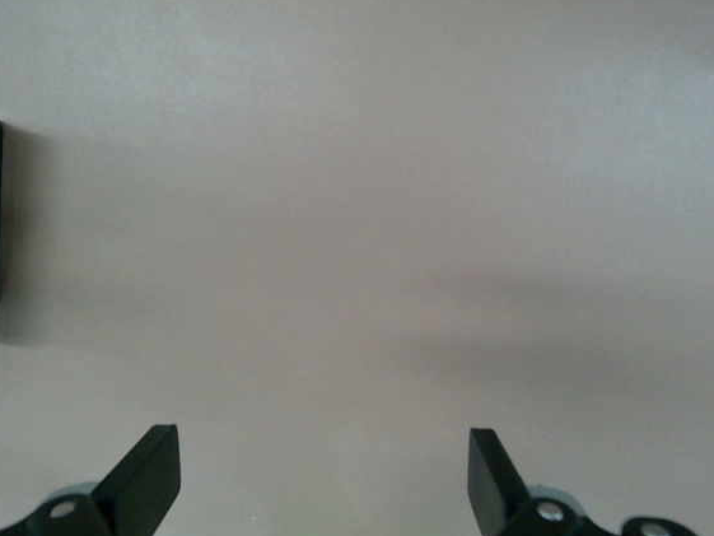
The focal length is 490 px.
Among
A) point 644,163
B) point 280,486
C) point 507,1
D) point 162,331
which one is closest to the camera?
point 507,1

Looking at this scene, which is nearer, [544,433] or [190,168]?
[190,168]

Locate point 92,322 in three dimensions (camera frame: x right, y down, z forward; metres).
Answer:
(-0.312, 0.065, 0.581)

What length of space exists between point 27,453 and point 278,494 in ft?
1.052

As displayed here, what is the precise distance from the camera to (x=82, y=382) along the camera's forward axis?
600 millimetres

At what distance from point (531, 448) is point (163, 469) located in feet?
1.860

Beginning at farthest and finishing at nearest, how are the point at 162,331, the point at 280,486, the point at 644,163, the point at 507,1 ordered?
the point at 280,486, the point at 162,331, the point at 644,163, the point at 507,1

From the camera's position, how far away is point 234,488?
2.070 feet

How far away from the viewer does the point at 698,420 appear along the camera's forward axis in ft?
1.956

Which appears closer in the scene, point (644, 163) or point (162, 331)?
point (644, 163)

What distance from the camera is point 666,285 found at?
55.8 cm

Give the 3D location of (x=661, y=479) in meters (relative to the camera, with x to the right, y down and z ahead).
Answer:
(0.384, 0.267, 0.615)

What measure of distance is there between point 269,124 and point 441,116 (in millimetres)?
183

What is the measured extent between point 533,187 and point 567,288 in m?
0.123

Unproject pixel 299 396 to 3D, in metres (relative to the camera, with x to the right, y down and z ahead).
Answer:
(-0.069, 0.155, 0.599)

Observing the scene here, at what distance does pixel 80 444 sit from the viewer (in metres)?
0.620

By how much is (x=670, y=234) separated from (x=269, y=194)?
0.450m

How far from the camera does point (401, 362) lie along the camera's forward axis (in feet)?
1.921

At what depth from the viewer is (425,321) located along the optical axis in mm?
573

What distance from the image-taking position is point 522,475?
0.617 metres

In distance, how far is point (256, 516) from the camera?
2.100 feet

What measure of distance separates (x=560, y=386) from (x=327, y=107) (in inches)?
16.63

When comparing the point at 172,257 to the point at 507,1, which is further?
the point at 172,257
